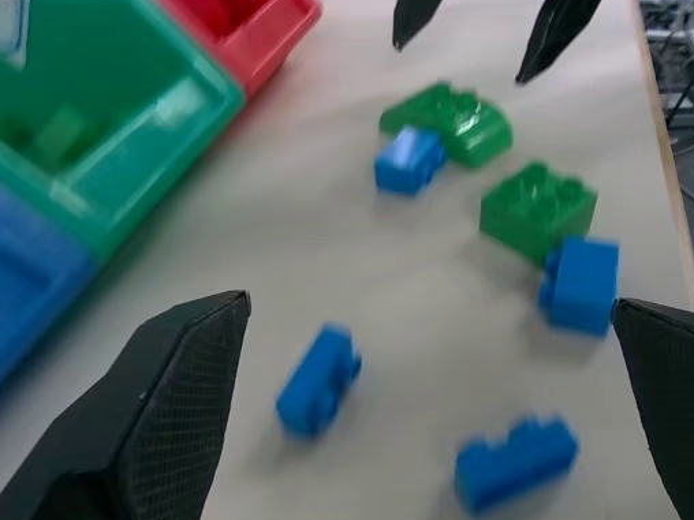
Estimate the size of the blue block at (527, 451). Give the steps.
Physical span ≈ 3.4 cm
Edge pixels: (456, 488), (569, 431)
Span in pixels = √((569 − 456)² + (488 − 431)²) = 127 px
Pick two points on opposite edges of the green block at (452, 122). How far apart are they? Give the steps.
Physical span ≈ 5.9 cm
Edge pixels: (404, 102), (509, 146)
Span in pixels = √((509 − 404)² + (146 − 102)²) = 114 px
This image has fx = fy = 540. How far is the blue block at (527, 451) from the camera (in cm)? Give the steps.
Distance from the camera = focal length × physical span / span in pixels = 540 × 3.4 / 127 = 14.5 cm
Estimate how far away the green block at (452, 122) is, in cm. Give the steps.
Distance from the camera = focal length × physical span / span in pixels = 540 × 5.9 / 114 = 27.9 cm
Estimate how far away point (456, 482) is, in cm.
14.3
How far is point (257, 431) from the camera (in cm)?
16.6
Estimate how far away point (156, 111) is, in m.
0.227
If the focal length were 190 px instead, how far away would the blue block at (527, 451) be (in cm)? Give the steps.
Distance from the camera = focal length × physical span / span in pixels = 190 × 3.4 / 127 = 5.1 cm
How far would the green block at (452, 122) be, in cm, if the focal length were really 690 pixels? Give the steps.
Distance from the camera = focal length × physical span / span in pixels = 690 × 5.9 / 114 = 35.7 cm
